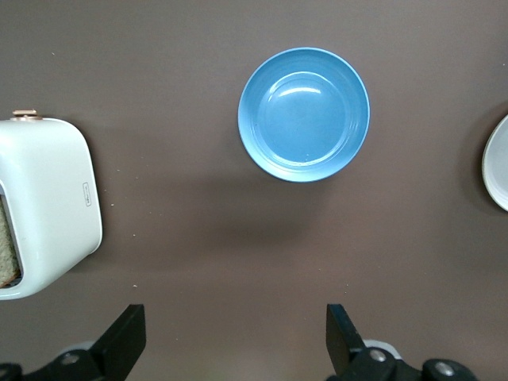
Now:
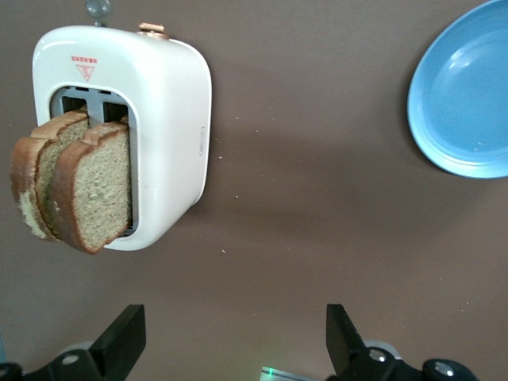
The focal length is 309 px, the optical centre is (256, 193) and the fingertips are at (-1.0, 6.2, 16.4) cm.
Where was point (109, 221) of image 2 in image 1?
out of view
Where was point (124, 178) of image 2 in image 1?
[2, 236]
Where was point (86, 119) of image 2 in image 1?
out of view
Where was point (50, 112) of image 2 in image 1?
out of view
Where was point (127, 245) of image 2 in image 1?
[15, 293]
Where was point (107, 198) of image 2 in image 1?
out of view
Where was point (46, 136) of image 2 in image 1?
out of view
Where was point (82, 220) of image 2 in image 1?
out of view
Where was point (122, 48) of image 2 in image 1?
out of view
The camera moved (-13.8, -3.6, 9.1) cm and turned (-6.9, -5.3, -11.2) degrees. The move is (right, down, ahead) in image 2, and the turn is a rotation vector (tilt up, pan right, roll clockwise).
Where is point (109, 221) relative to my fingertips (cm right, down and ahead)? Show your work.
Same point in image 1: out of view, so can't triangulate
Depth ≈ 29.1 cm
Right of the camera ≈ -14.0 cm
Down from the camera ≈ 2.7 cm
Offset = (right, down, depth) − fingertips = (-14.0, 2.7, 29.1) − (-1.0, 6.2, 16.4) = (-13.0, -3.5, 12.7) cm
Is that point where the fingertips would close? no
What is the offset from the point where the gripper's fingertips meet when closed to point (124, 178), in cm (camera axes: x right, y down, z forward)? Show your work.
Same point in image 1: (2, 236)
Lens distortion: small
Without the rotation = (2, 236) rotated by (6.9, 5.3, 11.2) degrees = (47, 153)
Parallax in x = 47 − 124 = -77 px
Pixels from centre = 47 − 256 = -209 px
Depth = (focal length × move right − pixels from centre × move ahead) / parallax = (309 × (-13.8) − (-209) × 9.1) / (-77) = (-4264.2 − (-1901.9)) / (-77) = -2362.3 / (-77) = 30.7 cm
Right of the camera = (x − centre x) × depth / focal length = (124 − 256) × 30.7 / 309 = -13.1 cm
Down from the camera = (y − centre y) × depth / focal length = (178 − 193) × 30.7 / 309 = -1.5 cm
Offset = (right, down, depth) − fingertips = (-13.1, -1.5, 30.7) − (-1.0, 6.2, 16.4) = (-12.1, -7.7, 14.3) cm
Is that point where the fingertips would close? no
